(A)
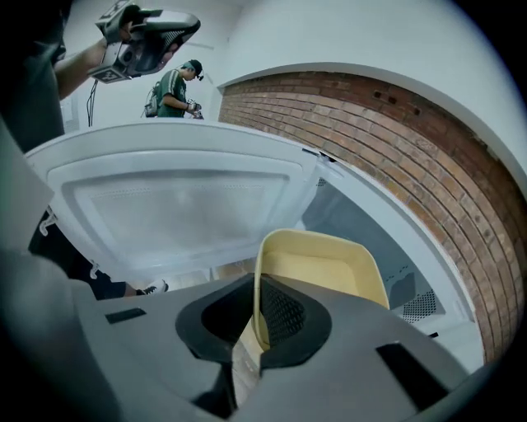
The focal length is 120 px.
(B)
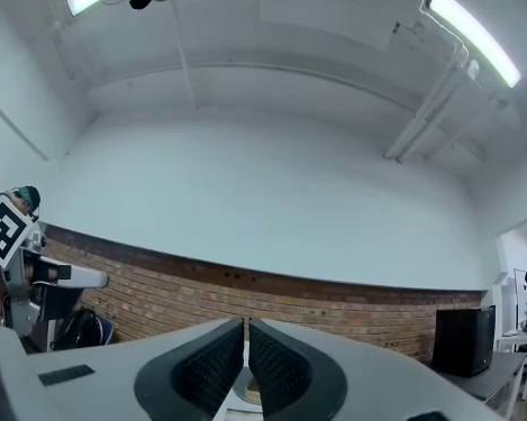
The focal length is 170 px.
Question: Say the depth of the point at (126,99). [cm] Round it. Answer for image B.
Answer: 166cm

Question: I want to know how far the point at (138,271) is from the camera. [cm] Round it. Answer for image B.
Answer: 107cm

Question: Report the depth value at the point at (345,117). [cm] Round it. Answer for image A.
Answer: 47cm

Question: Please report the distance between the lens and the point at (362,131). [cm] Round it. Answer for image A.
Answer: 43cm

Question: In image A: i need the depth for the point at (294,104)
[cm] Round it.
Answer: 70cm

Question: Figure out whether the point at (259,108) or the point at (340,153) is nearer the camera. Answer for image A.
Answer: The point at (340,153)

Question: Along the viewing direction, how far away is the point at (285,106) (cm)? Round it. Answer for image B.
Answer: 182cm

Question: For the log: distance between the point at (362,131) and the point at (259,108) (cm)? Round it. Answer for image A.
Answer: 97cm

